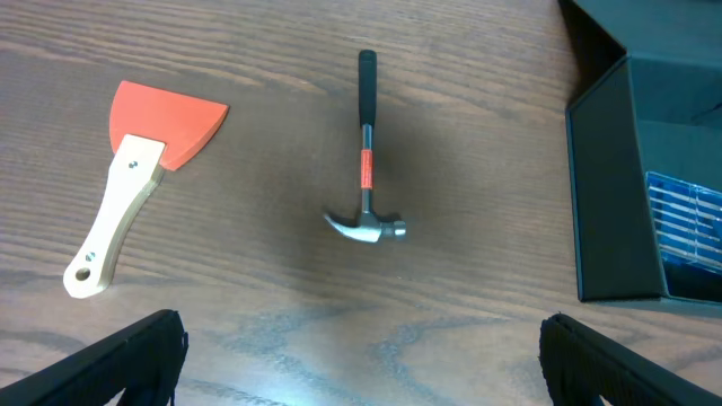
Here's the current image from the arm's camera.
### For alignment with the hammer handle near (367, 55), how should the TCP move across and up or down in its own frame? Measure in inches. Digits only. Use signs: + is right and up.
[0.1, 1.8]

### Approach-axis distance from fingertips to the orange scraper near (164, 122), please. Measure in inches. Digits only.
9.3

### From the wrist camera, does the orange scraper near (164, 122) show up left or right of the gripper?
left

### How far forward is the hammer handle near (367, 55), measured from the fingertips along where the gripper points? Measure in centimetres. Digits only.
30.1

